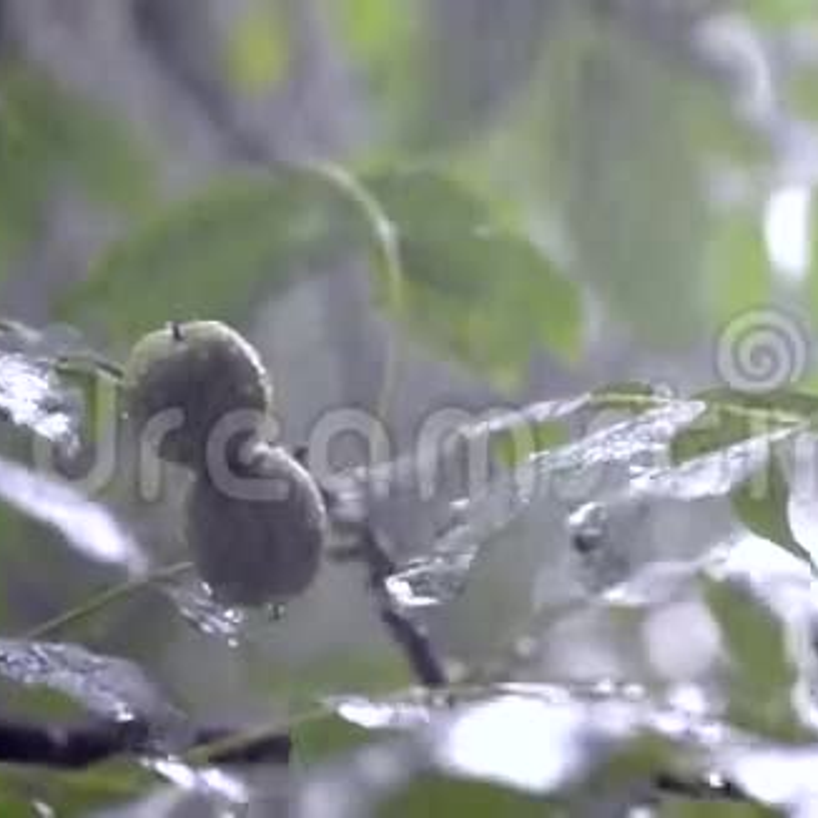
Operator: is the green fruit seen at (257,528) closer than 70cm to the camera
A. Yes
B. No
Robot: B
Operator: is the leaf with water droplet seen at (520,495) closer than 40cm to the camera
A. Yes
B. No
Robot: B
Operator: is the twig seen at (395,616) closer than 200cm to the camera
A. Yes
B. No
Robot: A
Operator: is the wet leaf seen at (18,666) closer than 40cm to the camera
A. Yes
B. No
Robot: B
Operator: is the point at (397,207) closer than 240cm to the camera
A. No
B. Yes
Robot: B
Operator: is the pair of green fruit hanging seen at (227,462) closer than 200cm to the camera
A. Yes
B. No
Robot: A
